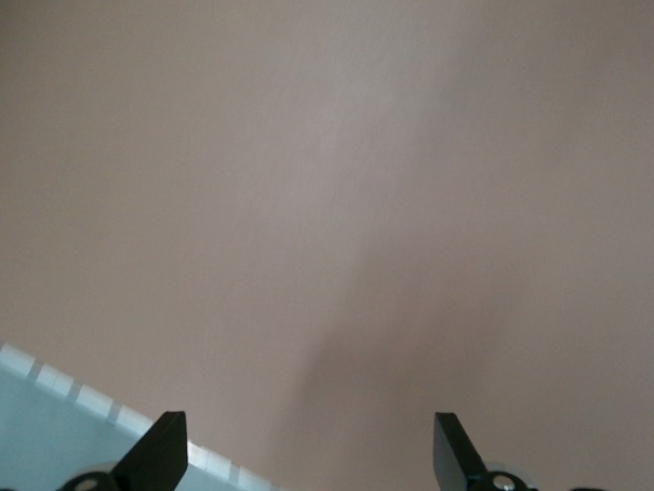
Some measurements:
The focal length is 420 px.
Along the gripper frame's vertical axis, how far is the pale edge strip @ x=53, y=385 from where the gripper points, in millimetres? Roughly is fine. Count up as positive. -56
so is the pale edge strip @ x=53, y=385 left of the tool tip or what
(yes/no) yes
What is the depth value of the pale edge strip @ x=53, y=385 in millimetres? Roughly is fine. 349
